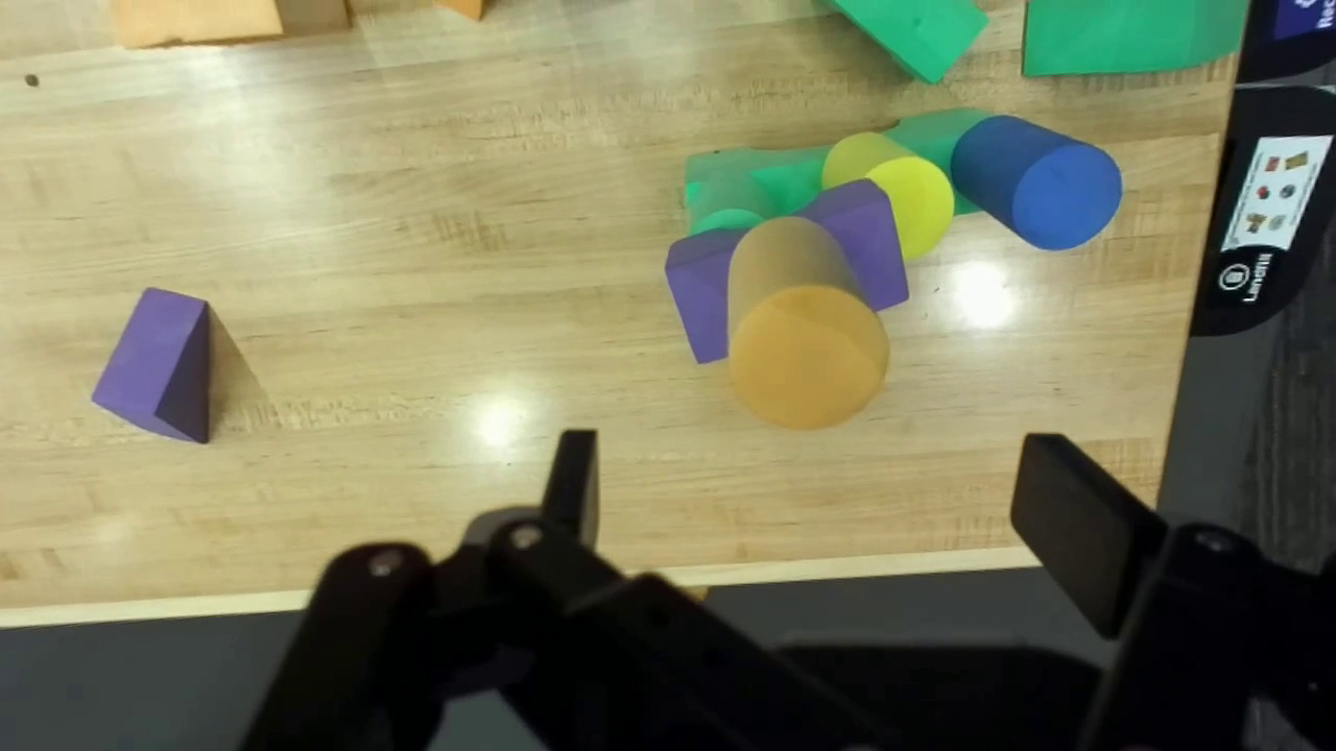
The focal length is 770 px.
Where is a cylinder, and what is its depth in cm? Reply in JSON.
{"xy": [809, 347], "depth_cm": 17.6}
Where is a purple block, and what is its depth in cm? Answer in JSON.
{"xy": [150, 392], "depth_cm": 44.0}
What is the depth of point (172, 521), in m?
0.534
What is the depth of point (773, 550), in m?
0.525
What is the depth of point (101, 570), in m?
0.556
